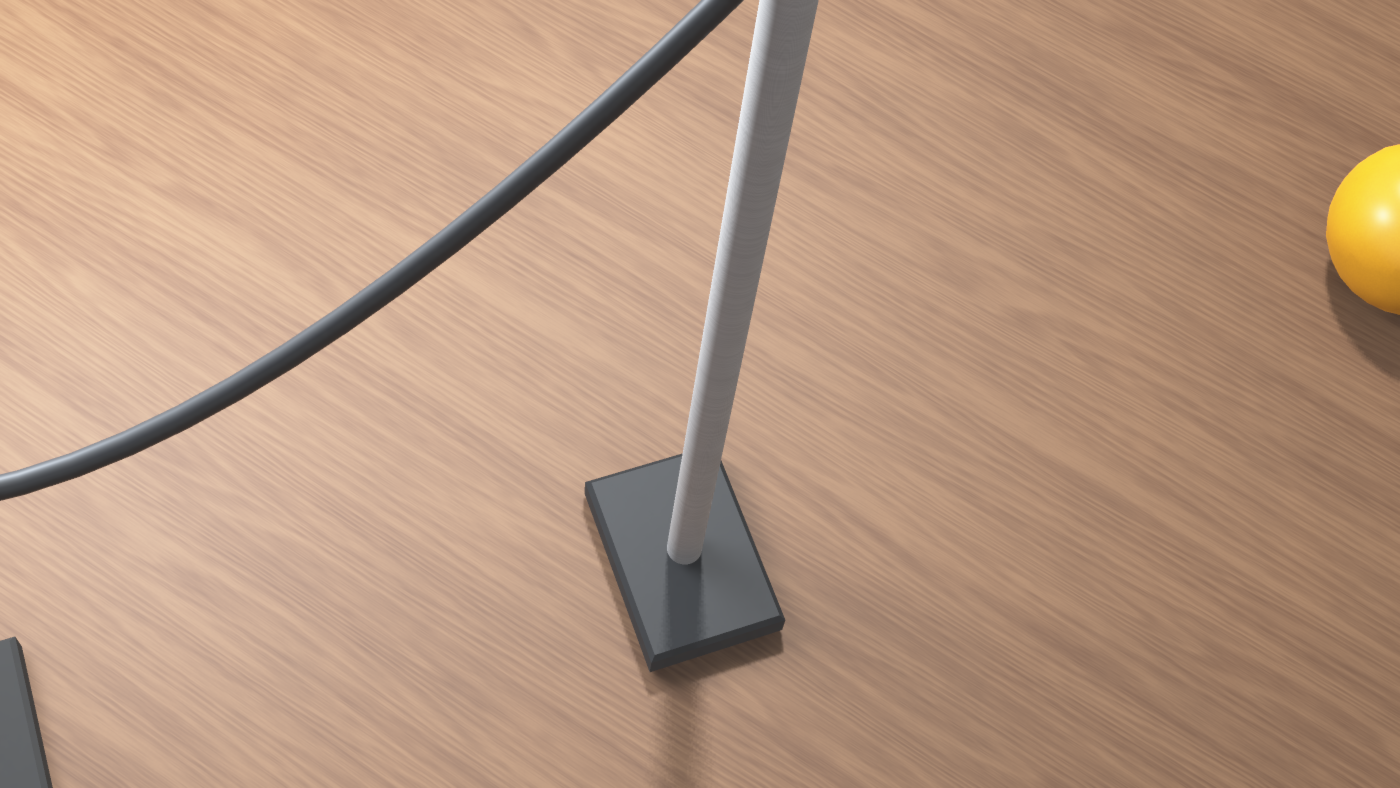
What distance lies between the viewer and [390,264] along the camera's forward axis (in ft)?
2.69

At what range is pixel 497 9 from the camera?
0.89 m

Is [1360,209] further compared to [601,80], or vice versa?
[601,80]

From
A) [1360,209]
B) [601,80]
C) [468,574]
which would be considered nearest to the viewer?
[468,574]

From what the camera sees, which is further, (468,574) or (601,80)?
(601,80)

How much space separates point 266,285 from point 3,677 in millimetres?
197

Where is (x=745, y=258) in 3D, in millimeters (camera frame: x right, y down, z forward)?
(13, -39, 547)

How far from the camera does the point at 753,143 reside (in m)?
0.50

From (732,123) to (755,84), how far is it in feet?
1.29

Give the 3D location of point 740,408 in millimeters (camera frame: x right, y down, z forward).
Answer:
(17, 6, 802)

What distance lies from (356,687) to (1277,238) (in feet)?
1.48

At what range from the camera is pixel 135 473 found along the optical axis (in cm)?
76.6

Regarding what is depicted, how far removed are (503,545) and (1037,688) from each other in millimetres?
219

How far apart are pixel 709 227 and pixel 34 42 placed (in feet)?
1.03

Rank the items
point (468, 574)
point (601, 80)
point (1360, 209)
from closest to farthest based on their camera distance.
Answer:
point (468, 574)
point (1360, 209)
point (601, 80)

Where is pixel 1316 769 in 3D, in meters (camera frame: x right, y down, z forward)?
(0.242, 0.147, 0.749)

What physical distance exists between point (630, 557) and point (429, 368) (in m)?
0.12

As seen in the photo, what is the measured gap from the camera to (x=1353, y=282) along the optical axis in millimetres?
825

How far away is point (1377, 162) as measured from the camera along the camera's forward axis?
32.12 inches

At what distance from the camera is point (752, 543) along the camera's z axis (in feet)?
2.49

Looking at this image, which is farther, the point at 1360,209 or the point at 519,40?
the point at 519,40

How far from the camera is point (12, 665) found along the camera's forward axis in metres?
0.71

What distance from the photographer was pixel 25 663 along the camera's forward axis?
28.51 inches
